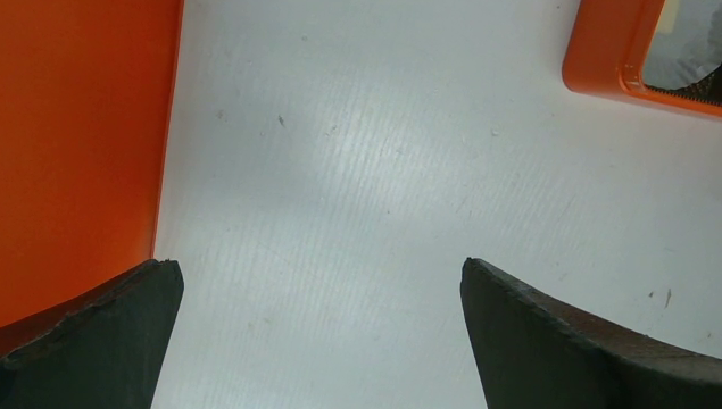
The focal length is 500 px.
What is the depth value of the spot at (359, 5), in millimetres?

Approximately 274 mm.

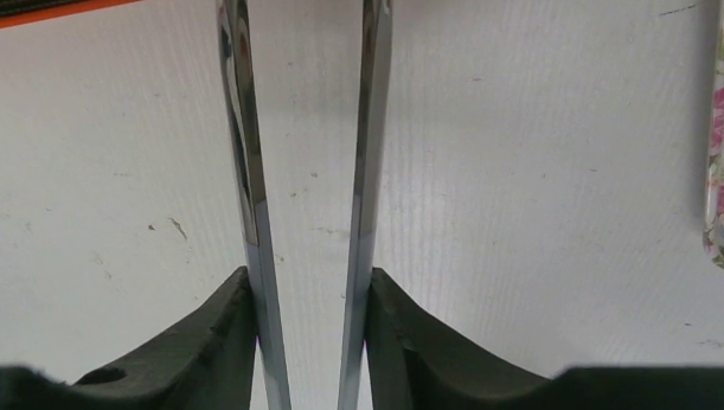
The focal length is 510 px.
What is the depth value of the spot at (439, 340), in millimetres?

Approximately 91 mm.

